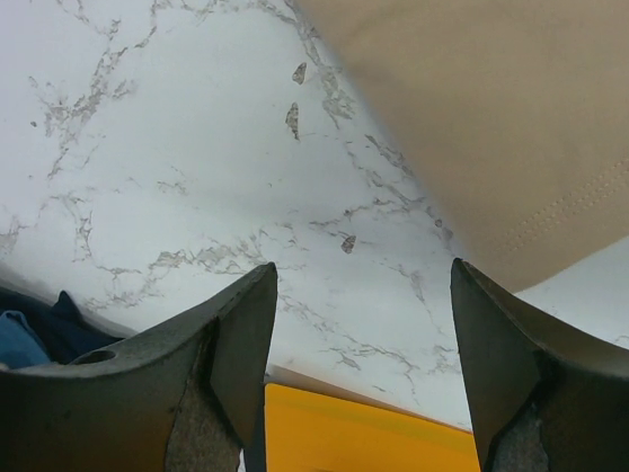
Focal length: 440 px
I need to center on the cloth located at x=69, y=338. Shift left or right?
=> Left
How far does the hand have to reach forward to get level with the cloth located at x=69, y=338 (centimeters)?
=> 4.3 centimeters
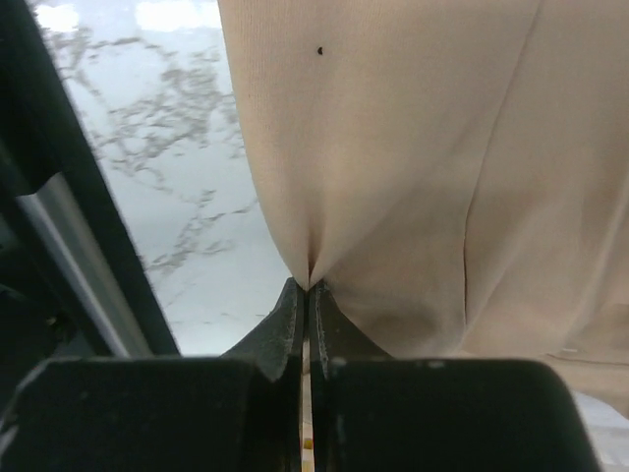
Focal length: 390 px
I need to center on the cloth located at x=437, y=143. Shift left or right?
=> Right
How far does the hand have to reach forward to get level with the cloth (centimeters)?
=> 3.4 centimeters
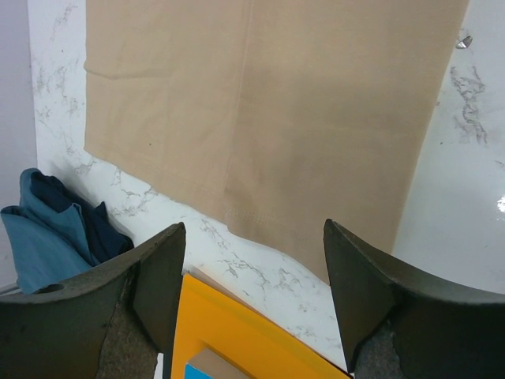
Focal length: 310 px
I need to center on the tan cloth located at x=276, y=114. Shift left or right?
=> Right
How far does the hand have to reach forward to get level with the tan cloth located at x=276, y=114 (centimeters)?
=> 9.8 centimeters
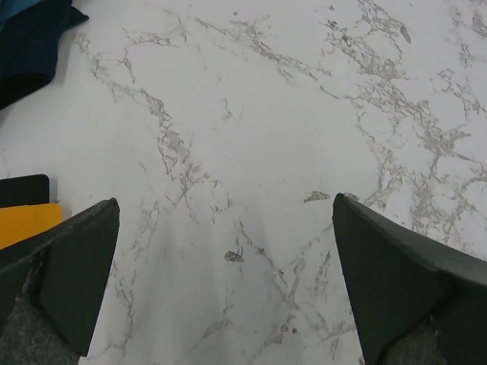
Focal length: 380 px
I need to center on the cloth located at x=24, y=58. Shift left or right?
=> Left
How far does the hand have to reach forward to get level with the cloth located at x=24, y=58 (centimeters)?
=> 13.5 centimeters
